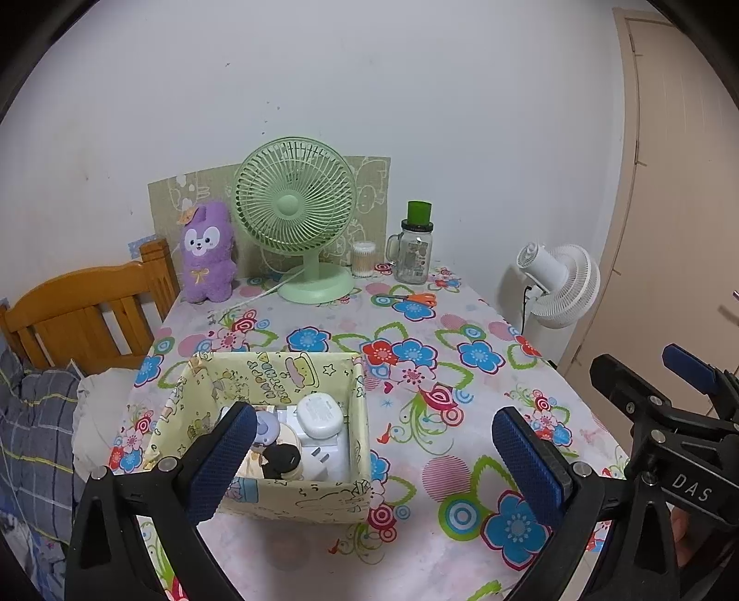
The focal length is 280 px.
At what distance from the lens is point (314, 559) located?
0.195 m

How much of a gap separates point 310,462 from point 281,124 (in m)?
0.643

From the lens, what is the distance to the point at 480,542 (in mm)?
207

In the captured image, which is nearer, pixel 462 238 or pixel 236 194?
pixel 236 194

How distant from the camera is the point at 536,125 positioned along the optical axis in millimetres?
612

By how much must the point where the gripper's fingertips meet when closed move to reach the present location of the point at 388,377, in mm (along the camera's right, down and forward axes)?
(24, 44, 276)

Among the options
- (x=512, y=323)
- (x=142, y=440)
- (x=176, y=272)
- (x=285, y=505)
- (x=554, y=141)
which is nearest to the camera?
(x=285, y=505)

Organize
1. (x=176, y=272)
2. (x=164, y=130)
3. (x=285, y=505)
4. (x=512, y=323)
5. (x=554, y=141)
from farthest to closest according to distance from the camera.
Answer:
(x=512, y=323), (x=554, y=141), (x=176, y=272), (x=164, y=130), (x=285, y=505)

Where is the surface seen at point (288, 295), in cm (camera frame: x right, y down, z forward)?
(-17.6, -5.8, 57.9)

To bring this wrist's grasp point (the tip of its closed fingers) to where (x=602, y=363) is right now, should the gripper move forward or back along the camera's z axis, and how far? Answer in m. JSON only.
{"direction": "back", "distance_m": 0.021}

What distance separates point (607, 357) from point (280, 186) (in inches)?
17.99

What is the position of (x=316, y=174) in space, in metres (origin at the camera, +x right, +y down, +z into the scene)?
(-0.088, -0.232, 0.394)

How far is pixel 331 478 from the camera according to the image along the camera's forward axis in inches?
10.47

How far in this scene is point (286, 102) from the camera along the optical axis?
0.466 m

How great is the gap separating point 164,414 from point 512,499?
37.3cm

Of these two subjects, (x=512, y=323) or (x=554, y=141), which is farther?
(x=512, y=323)

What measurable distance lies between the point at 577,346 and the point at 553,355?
6.30 inches

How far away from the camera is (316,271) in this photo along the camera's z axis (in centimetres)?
60.1

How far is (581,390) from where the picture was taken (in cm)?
116.8

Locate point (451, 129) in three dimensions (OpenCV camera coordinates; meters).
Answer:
(0.206, -0.502, 0.592)

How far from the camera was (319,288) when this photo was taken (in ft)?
1.916

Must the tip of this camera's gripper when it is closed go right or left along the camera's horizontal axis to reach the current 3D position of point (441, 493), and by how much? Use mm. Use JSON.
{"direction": "right", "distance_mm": 75}

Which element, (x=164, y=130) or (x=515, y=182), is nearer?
(x=164, y=130)

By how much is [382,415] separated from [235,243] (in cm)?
53.7

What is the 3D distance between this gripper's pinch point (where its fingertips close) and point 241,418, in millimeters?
60

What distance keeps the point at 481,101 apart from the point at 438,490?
0.861 metres

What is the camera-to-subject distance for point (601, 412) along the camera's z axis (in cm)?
103.9
